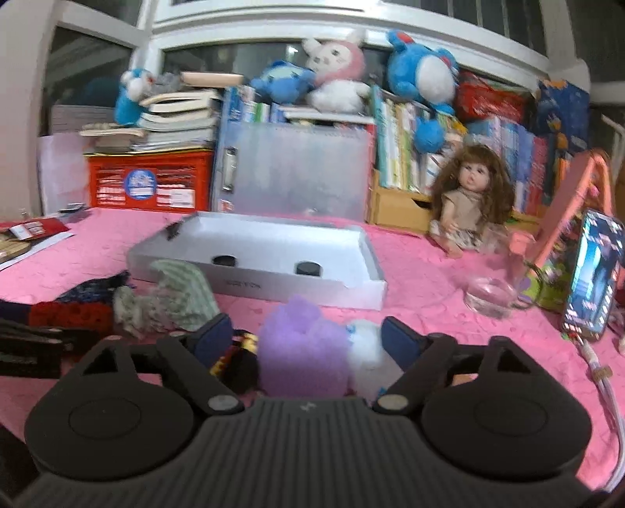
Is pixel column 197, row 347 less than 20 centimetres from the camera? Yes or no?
yes
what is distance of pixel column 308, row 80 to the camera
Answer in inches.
approximately 24.0 inches
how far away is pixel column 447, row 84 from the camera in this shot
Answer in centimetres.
approximately 60.8 centimetres
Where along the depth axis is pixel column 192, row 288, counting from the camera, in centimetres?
approximately 21.6 centimetres
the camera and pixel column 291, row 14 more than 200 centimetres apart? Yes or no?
no
